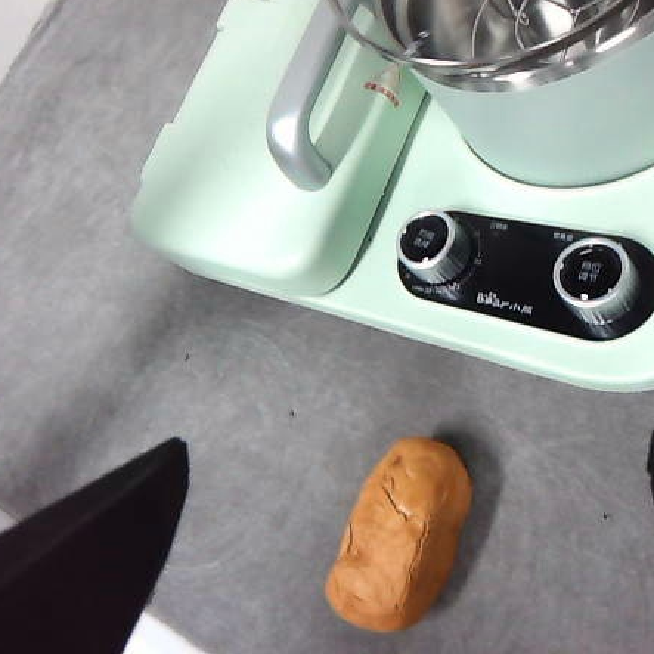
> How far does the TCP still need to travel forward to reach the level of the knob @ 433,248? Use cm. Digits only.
20.5
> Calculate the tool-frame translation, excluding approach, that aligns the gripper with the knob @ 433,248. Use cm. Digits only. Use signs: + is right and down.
(0.7, 2.2)
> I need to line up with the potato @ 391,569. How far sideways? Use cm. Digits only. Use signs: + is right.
-1.3
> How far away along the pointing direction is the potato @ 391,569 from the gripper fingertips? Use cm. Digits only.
13.4
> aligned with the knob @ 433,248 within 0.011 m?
no
